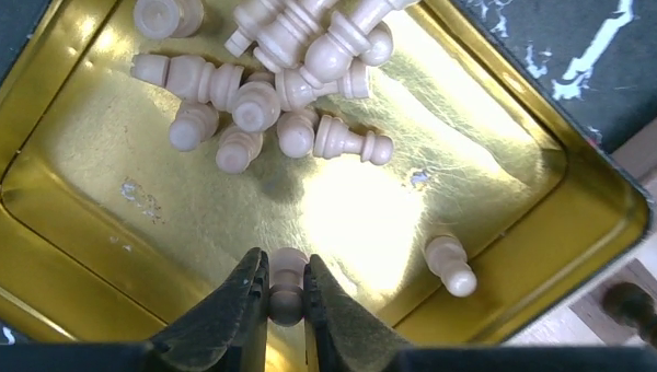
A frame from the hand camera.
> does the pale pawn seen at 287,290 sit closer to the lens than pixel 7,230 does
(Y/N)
Y.
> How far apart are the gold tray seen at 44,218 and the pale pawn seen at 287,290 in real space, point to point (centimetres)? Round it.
12 cm.
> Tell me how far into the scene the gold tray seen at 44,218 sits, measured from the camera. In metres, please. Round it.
0.19 m.
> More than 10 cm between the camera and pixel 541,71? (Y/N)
Y.
